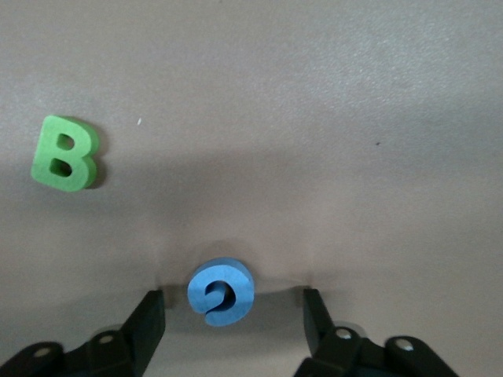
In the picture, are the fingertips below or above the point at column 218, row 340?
Above.
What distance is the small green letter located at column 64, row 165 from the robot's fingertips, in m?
Approx. 0.107 m.
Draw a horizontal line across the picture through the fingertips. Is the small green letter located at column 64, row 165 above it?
Yes.
